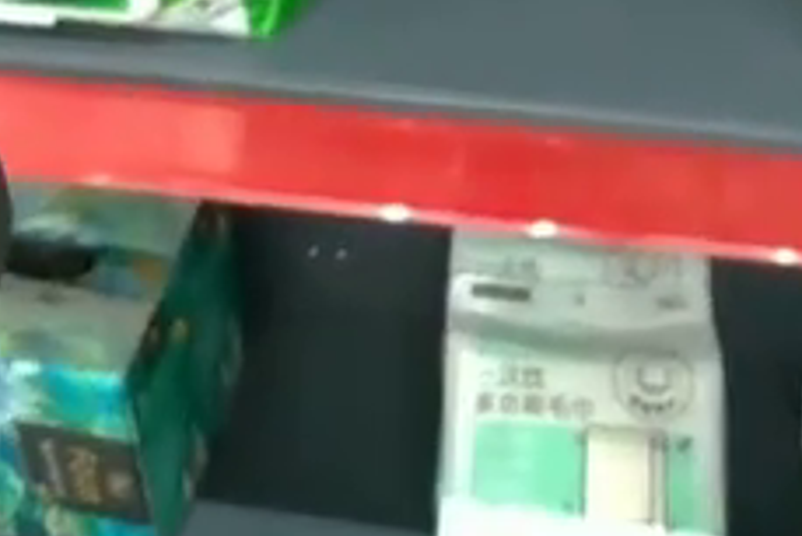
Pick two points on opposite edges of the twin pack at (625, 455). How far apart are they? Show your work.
Actual size ≈ 17.2 cm
Endpoints: (444, 446), (724, 460)
Apparent size = sqrt((724 - 444)^2 + (460 - 446)^2) = 280 px
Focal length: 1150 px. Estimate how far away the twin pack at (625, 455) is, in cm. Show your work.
Depth = focal length * actual size / apparent size = 1150 * 17.2 / 280 = 70.6 cm
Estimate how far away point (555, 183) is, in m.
0.422
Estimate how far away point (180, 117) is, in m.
0.439
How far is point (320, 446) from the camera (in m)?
0.836
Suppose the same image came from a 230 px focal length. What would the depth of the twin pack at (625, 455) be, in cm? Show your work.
Depth = focal length * actual size / apparent size = 230 * 17.2 / 280 = 14.1 cm
